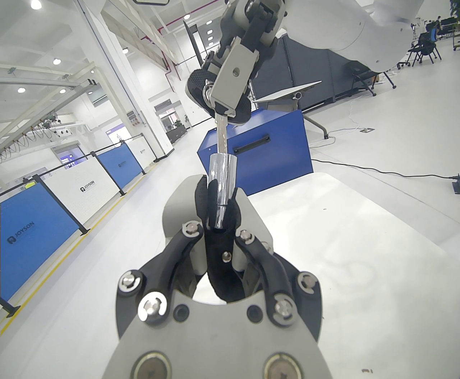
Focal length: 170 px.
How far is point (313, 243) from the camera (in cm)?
37.2
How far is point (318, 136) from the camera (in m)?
2.50
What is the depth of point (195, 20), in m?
5.39
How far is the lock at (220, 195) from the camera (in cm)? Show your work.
Actual size ≈ 5.1 cm
Edge pixels: (218, 228), (223, 152)
Size in the image = √((223 − 218)² + (228 − 152)²) = 76 px
Distance from the camera = focal length × actual size / size in the image = 170 × 5.1 / 76 = 11.4 cm
